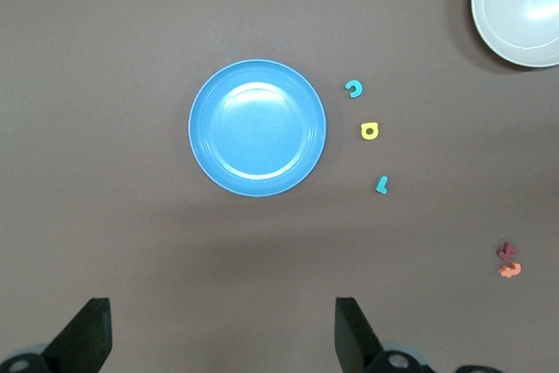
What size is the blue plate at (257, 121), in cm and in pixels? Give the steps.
Physical span ≈ 19.6 cm
Opposite edges: (188, 128), (325, 128)
Apparent span = 325 - 188 = 137 px
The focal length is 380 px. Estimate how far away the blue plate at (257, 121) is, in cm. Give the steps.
Distance = focal length * physical span / apparent span = 380 * 19.6 / 137 = 54.4 cm
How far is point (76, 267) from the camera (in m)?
0.60
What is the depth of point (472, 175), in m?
0.57
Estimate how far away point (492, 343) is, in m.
0.60
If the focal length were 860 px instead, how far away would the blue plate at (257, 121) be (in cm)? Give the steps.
Distance = focal length * physical span / apparent span = 860 * 19.6 / 137 = 123.0 cm
